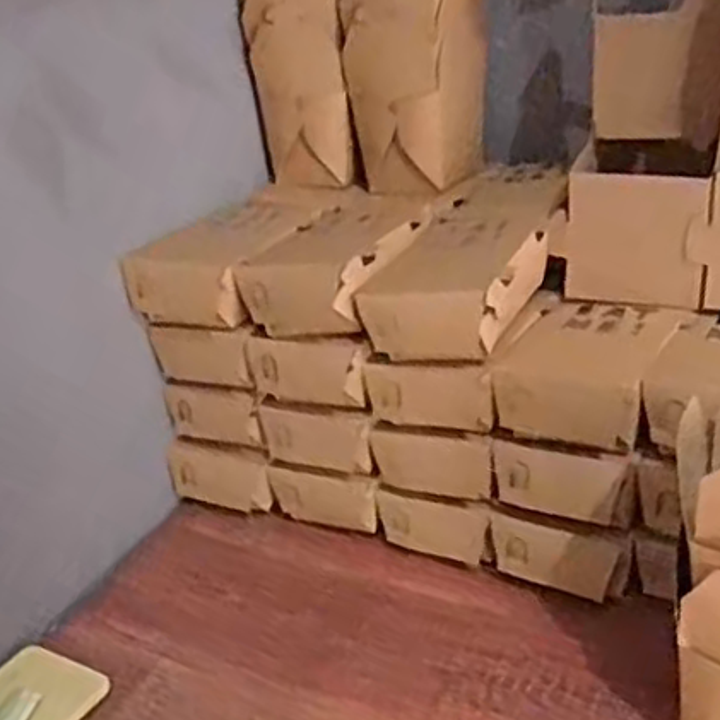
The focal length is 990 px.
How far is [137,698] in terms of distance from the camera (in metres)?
0.605

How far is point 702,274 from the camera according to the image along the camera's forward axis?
67.6 centimetres

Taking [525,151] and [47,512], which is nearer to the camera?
[47,512]

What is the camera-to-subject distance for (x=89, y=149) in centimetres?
73.4

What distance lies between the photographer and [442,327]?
2.090 feet

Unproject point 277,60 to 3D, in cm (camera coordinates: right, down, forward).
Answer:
(-6.6, -23.8, 81.2)

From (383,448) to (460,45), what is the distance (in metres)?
0.317

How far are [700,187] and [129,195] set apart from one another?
1.349ft

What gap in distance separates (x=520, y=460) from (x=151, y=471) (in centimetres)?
29.8

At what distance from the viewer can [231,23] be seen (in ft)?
2.674

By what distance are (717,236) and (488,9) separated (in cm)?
29.3

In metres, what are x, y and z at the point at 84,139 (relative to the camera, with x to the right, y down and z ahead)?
(-0.200, -0.160, 0.725)

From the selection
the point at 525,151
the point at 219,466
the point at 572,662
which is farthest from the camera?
the point at 525,151

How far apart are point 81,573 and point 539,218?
0.424 metres

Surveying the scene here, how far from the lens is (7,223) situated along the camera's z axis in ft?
2.232

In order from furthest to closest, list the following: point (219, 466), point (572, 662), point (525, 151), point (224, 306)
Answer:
point (525, 151), point (219, 466), point (224, 306), point (572, 662)

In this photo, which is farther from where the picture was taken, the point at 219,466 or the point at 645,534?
the point at 219,466

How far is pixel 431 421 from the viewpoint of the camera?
670 mm

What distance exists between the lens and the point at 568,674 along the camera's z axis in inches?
23.73

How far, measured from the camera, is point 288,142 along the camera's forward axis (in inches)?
33.11

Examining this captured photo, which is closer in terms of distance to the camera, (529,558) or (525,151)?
(529,558)

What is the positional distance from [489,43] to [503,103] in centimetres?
4.9

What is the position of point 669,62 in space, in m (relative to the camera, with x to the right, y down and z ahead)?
(0.213, -0.204, 0.717)
